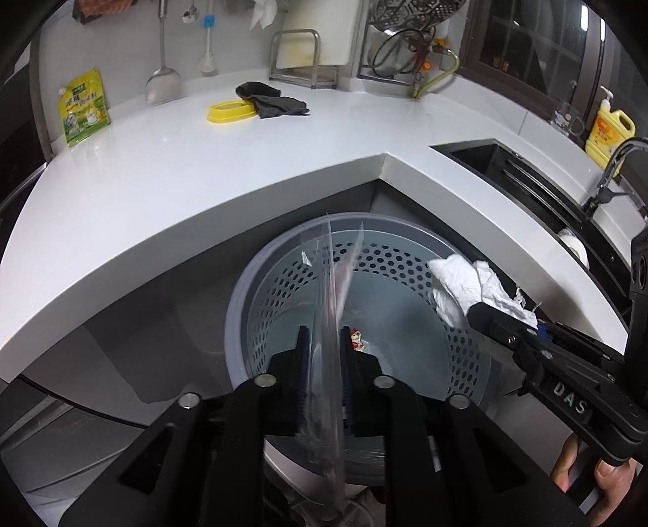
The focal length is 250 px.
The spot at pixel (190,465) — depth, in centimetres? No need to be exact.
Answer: 4 centimetres
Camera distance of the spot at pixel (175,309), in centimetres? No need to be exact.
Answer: 21 centimetres
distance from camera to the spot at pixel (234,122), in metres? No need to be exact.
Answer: 0.28 metres
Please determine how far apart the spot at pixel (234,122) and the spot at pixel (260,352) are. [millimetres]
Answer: 299 millimetres
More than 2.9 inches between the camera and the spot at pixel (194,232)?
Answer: yes
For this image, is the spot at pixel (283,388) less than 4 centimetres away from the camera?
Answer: no
